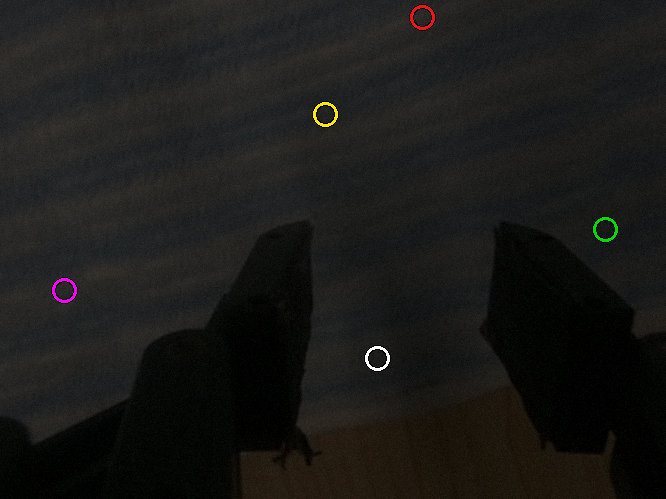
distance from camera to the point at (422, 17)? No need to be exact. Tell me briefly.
12 cm.
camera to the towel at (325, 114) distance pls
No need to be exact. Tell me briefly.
The depth is 13 cm.
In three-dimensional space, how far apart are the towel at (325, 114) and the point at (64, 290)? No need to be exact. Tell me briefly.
About 8 cm, straight-line.
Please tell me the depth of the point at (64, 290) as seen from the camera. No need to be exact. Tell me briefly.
Maybe 14 cm.
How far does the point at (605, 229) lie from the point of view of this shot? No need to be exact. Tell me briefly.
I'd say 13 cm.
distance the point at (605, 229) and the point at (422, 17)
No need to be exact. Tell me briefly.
Just about 7 cm.
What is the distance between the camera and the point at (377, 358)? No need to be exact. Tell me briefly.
It's 14 cm away.
